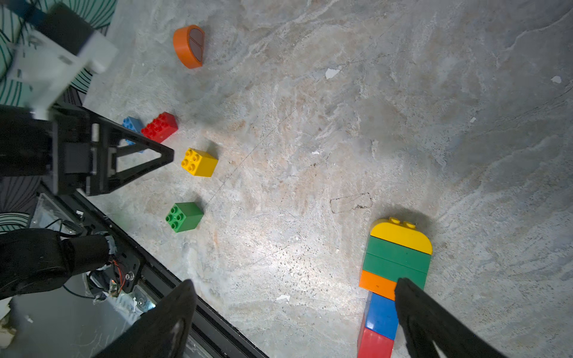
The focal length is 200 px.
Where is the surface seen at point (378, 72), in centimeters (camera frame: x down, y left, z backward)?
(-13.4, -12.0, -27.9)

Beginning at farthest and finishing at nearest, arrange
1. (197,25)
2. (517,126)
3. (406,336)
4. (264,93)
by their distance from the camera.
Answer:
1. (197,25)
2. (264,93)
3. (517,126)
4. (406,336)

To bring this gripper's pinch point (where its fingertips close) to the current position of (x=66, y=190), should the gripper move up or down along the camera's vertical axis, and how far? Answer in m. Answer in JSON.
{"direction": "up", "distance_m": 0.040}

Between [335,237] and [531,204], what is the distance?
216 millimetres

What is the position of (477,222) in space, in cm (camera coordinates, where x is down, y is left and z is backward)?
(4.9, -21.5, -23.3)

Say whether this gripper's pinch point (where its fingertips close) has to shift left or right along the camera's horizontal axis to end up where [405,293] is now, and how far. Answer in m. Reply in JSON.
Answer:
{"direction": "right", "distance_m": 0.049}

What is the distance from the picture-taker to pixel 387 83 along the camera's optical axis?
0.901ft

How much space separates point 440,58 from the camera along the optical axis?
25.7 cm

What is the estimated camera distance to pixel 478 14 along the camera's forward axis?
24.8 cm

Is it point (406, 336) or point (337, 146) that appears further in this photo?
point (337, 146)

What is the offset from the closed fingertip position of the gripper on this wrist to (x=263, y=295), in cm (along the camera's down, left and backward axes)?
(11.8, 4.4, -21.1)

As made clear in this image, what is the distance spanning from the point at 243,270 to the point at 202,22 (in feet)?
1.411

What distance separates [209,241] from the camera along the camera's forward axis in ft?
1.130

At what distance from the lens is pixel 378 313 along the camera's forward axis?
22.9cm

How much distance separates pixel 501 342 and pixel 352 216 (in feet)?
0.643

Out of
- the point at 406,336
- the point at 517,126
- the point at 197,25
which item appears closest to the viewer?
the point at 406,336

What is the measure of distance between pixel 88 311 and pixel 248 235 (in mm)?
415

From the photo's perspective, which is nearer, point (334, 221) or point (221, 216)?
point (334, 221)

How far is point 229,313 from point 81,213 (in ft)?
1.339

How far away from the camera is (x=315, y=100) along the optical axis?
0.304 metres

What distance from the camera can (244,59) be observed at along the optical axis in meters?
0.350

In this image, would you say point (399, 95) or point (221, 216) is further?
point (221, 216)

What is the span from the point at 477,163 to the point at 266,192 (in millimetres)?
274

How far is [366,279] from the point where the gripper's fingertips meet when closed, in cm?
17.6

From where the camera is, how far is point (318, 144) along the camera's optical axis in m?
0.298

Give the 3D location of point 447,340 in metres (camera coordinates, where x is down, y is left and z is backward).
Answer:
(0.050, -0.050, -0.065)

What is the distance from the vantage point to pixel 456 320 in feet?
0.231
